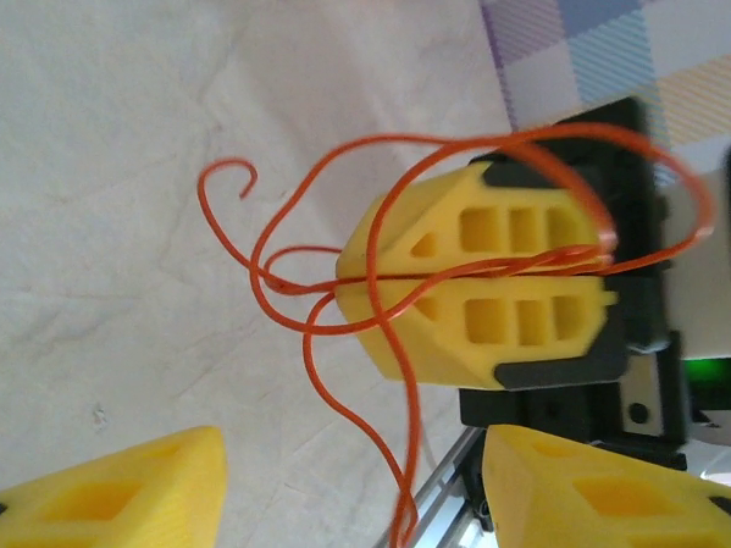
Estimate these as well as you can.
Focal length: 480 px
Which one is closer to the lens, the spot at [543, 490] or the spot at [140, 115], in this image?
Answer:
The spot at [543, 490]
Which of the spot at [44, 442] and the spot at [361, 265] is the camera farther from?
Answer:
The spot at [44, 442]
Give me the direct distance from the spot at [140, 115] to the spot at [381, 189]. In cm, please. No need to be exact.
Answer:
19 cm
